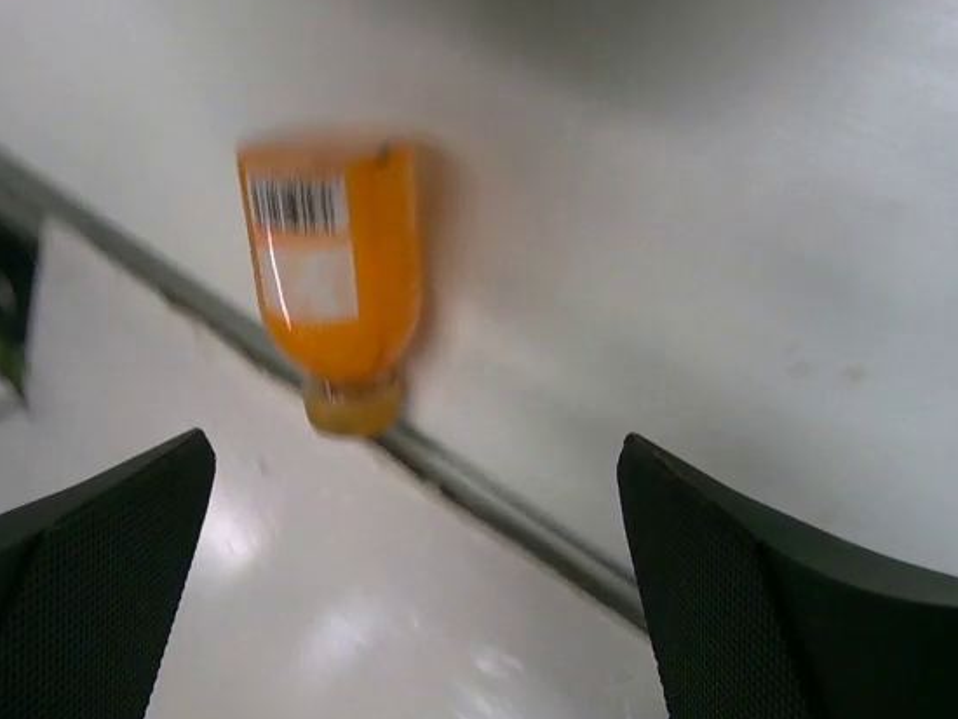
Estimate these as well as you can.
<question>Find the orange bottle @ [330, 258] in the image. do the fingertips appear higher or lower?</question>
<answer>Lower.</answer>
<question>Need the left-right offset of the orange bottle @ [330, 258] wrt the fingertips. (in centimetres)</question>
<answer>Left: 3.2 cm.</answer>
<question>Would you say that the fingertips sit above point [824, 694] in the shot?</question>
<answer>Yes.</answer>
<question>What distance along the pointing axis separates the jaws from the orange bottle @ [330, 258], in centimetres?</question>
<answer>Roughly 9.1 cm.</answer>
